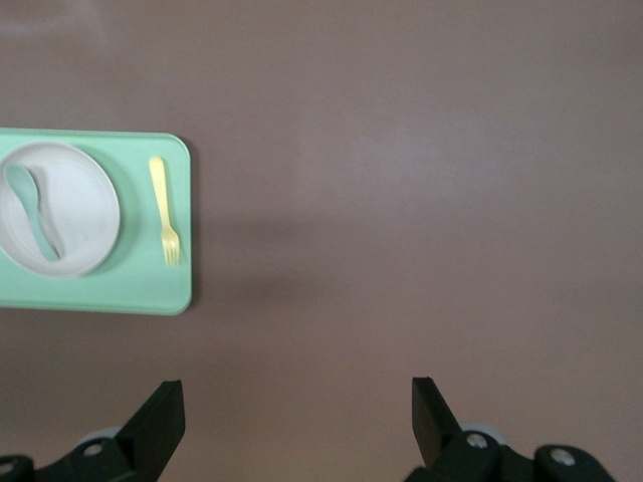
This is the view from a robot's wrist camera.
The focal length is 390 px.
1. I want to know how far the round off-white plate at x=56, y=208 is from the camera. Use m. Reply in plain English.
Approximately 0.576 metres.
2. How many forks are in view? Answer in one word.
One
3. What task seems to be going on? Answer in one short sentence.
The robot seems to be arranging or clearing tableware on a tray.
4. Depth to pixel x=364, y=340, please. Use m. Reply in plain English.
0.589 metres or so.
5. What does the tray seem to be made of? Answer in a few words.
Smooth plastic
